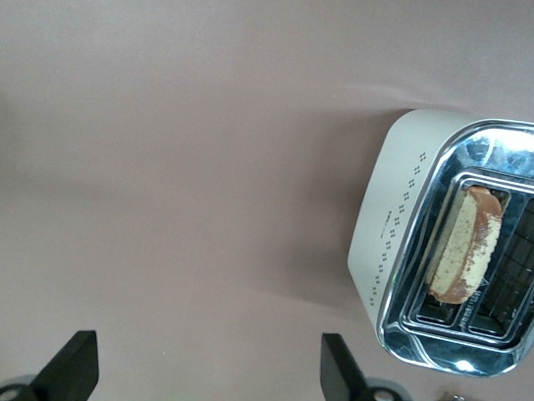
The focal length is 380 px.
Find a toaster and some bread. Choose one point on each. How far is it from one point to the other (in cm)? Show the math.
Toaster: pixel (393, 242), depth ≈ 37.6 cm
Bread: pixel (461, 246), depth ≈ 31.3 cm
Gap in the image plane ≈ 3.2 cm
Depth gap = 37.6 - 31.3 = 6.3 cm
Distance = √(gap in the image plane² + depth gap²) = √(3.2² + 6.3²) = 7.1 cm
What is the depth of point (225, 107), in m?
0.494
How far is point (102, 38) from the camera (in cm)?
48.1
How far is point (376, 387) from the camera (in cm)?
10.9
